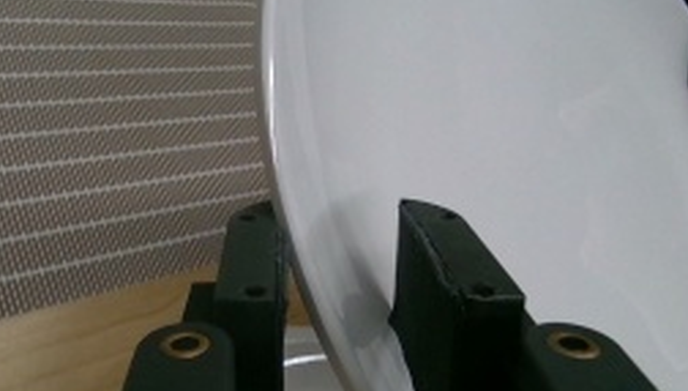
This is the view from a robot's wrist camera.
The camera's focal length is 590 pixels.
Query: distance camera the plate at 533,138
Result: Looks like 18.2 centimeters.
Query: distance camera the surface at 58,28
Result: Looks like 23.2 centimeters.
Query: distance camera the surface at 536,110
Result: Looks like 18.5 centimeters.
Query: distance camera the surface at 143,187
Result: Looks like 22.2 centimeters.
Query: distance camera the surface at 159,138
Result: Looks like 23.7 centimeters.
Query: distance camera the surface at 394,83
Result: Looks like 14.7 centimeters.
